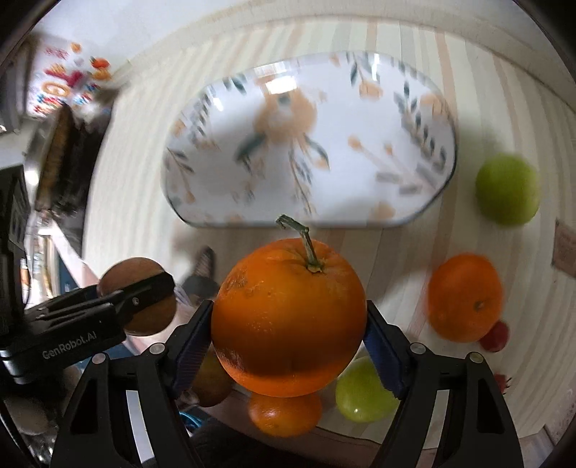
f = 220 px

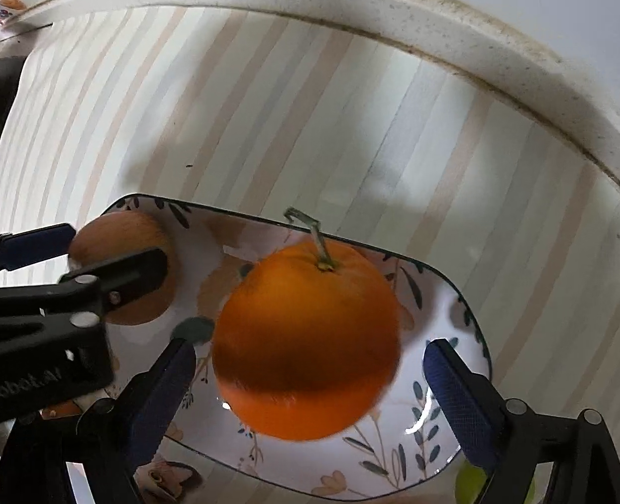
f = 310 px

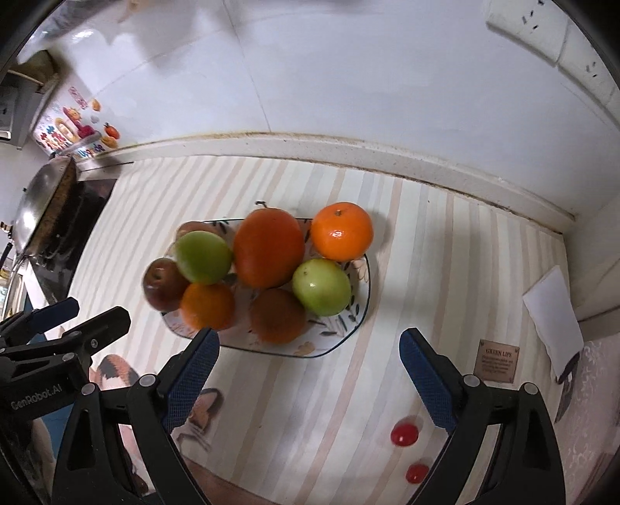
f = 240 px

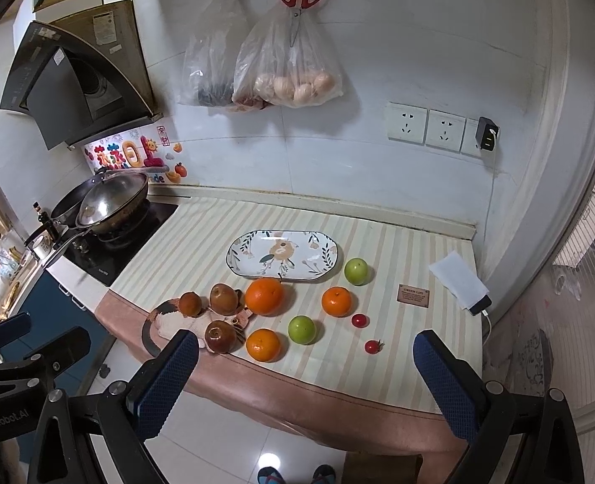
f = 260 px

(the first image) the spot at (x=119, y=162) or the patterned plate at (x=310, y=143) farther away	The spot at (x=119, y=162).
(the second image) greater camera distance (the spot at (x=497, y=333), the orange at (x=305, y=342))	The spot at (x=497, y=333).
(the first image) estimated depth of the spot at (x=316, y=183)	6.3 inches.
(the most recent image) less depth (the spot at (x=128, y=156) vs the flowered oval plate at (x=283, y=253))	The flowered oval plate at (x=283, y=253).
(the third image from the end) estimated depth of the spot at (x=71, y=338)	2.5 inches.
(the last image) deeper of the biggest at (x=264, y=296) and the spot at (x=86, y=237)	The spot at (x=86, y=237).
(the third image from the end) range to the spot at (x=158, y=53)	7.4 inches.
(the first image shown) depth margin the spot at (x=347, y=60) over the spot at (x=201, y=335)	2.2 inches.
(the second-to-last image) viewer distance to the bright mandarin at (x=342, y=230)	8.6 inches.
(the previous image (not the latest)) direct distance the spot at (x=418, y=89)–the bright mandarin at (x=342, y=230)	7.4 inches.
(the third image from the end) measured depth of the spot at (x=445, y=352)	3.8 inches.
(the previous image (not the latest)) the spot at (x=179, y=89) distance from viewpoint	10.4 inches.
